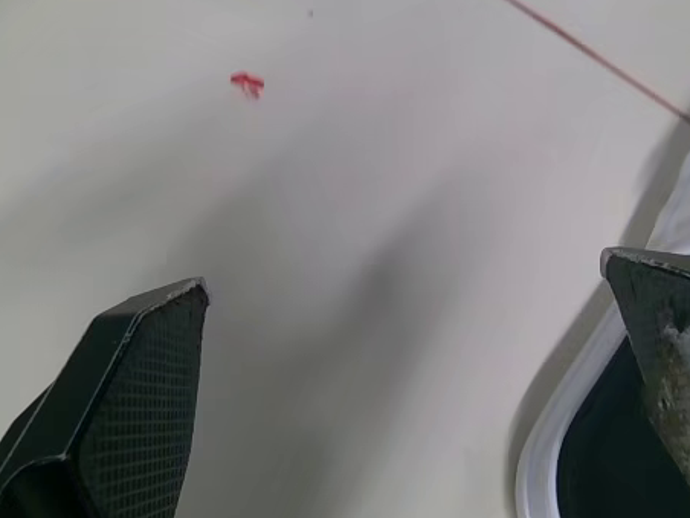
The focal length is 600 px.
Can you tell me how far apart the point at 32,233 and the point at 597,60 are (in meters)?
0.235

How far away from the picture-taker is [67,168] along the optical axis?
0.186m

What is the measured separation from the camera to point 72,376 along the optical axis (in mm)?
69

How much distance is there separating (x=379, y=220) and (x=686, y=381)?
0.432ft

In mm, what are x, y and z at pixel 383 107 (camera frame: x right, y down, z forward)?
(14, -56, 220)

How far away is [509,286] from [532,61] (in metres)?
0.107

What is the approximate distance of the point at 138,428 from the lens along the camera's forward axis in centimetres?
7.3

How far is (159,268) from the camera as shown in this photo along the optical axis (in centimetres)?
17.8

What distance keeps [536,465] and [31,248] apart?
15.8 centimetres

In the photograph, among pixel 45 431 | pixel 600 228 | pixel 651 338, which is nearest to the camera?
pixel 45 431

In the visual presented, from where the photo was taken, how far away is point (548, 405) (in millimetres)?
179

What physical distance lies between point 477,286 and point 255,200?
0.078 m

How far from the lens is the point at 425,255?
20.0 cm

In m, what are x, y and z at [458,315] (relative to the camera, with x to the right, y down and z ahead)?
(0.037, 0.018, 0.193)

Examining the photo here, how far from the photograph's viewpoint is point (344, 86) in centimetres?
21.9

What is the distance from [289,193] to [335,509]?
0.317ft

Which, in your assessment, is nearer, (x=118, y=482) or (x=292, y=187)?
(x=118, y=482)

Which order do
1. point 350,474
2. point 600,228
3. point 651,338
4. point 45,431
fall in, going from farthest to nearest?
point 600,228, point 350,474, point 651,338, point 45,431

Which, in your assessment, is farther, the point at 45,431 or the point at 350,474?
the point at 350,474

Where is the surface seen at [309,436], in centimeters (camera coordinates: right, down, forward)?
(-1.0, 4.9, 16.9)

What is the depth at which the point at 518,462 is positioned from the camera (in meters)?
0.176

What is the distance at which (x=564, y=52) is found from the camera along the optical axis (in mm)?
255

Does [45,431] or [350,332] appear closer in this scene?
[45,431]
